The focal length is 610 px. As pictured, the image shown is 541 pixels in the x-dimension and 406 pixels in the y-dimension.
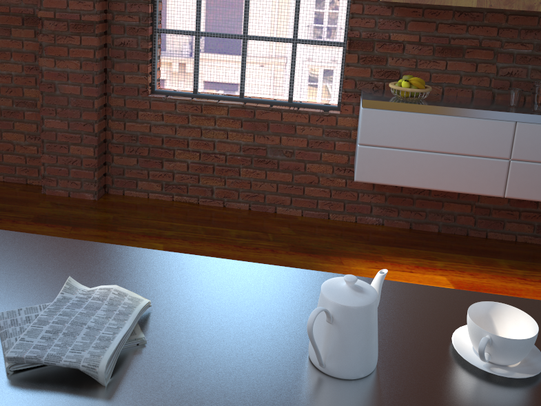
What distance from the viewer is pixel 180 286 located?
1279mm

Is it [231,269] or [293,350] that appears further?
[231,269]

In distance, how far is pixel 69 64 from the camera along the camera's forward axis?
3.64 metres

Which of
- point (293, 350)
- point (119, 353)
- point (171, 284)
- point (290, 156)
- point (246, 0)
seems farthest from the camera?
point (290, 156)

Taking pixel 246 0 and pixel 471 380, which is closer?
pixel 471 380

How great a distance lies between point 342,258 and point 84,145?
69.4 inches

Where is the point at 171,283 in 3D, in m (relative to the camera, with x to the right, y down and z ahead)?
(-0.21, 0.16, 1.29)

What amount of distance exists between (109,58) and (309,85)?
12.7 ft

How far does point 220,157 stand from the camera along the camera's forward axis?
3.88 metres

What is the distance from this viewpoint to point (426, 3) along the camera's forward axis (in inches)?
120

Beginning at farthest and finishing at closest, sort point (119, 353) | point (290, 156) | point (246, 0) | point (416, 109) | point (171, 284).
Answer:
1. point (290, 156)
2. point (246, 0)
3. point (416, 109)
4. point (171, 284)
5. point (119, 353)

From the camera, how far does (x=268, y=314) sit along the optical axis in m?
1.21

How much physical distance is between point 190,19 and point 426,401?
6.51m

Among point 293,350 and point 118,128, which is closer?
point 293,350

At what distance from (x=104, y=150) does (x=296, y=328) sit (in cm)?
306

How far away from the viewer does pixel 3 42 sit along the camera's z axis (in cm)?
378

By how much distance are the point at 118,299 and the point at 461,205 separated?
9.90 ft

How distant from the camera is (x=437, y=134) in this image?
331 centimetres

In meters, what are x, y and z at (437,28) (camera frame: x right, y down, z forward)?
(0.97, -1.00, 3.42)

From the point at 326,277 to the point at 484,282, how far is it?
2211mm

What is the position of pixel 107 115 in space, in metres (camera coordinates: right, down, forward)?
(-1.07, -0.57, 3.89)

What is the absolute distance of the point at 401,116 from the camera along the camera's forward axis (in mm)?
3301

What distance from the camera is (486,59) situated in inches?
136
